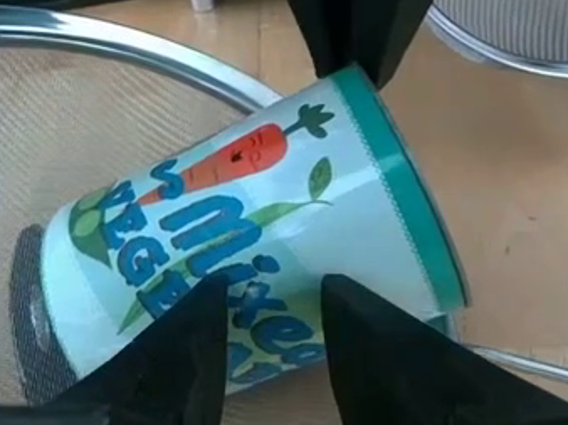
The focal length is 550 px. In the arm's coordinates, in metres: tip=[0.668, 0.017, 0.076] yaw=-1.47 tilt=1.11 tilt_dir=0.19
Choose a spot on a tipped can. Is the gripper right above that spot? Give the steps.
Tipped can: at (252, 229)
Spot straight below the gripper: (274, 299)
Offset right in the picture ~ -0.002 m
Offset up in the picture ~ 0.010 m
Picture right, in the arm's axes = (cos(yaw), sin(yaw)) = (cos(-1.47), sin(-1.47)) = (0.101, -0.995)
Picture up, in the arm's axes = (-sin(yaw), cos(yaw)) = (0.995, 0.101)
Move = offset right * picture right + offset up * picture up = -0.002 * (0.101, -0.995) + 0.010 * (0.995, 0.101) = (0.010, 0.003) m
New position = tip + move = (0.668, 0.017) + (0.010, 0.003) = (0.678, 0.020) m
Length of the move = sqrt(0.010**2 + 0.003**2) = 0.010 m
Lined up (within 0.02 m)? 0.010 < 0.02, so yes
